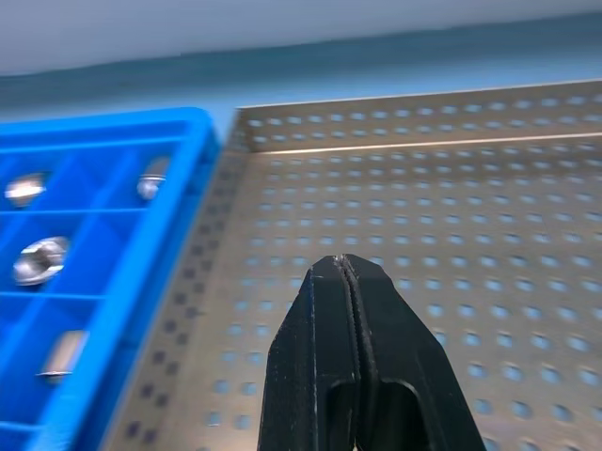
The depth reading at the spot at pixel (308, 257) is 9.5 in.
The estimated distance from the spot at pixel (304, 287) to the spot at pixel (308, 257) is 6.3 in.
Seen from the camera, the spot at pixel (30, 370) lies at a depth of 7.3 in.
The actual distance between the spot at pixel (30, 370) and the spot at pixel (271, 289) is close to 5.2 in.
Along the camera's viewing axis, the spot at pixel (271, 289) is 9.0 in out.
